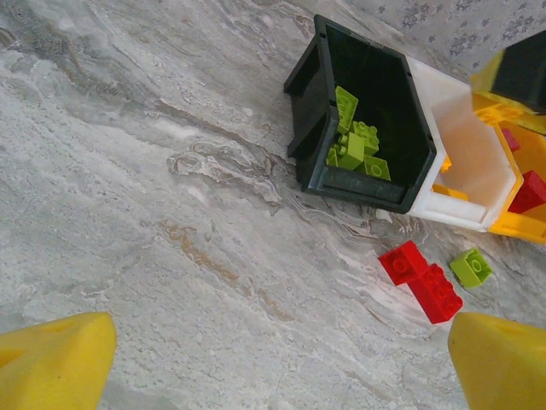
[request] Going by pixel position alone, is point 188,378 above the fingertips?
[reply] No.
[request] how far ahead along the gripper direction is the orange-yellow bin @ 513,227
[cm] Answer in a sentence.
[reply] Looking down the gripper's axis, the fingertips are behind the orange-yellow bin @ 513,227 by 27.9 centimetres.
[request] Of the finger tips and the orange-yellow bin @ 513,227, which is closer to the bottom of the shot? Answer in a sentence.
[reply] The finger tips are nearer the bottom of the shot than the orange-yellow bin @ 513,227.
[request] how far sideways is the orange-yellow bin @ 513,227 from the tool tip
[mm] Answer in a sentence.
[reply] The lateral move that lines the hand up with the orange-yellow bin @ 513,227 is 276 millimetres to the right.
